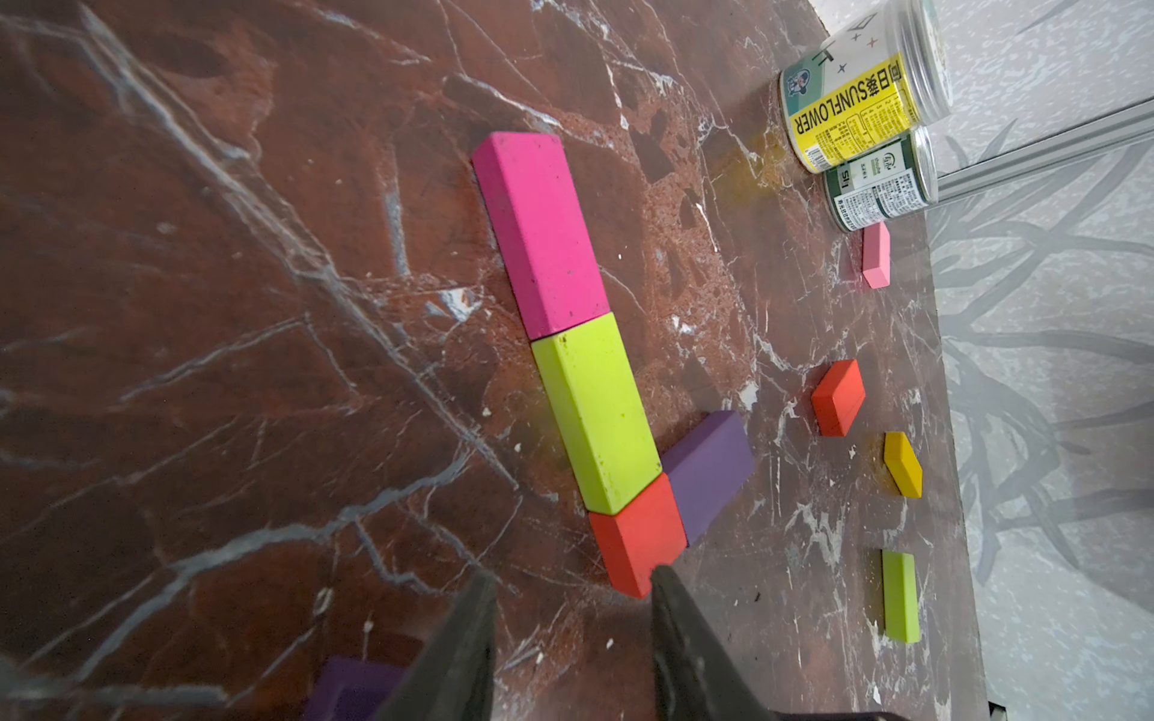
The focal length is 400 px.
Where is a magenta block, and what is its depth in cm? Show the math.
Pixel: (543, 231)
Edge pixels: (497, 242), (582, 216)
Size in the image = sqrt((582 - 497)^2 + (242 - 216)^2) = 89 px
True size: about 3.1 cm
Distance from the camera = focal length * true size / size in the image = 400 * 3.1 / 89 = 13.9 cm
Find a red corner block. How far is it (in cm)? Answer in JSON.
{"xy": [637, 530], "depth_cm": 14.0}
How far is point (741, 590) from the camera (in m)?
0.200
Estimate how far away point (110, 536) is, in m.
0.075
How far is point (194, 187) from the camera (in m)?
0.089
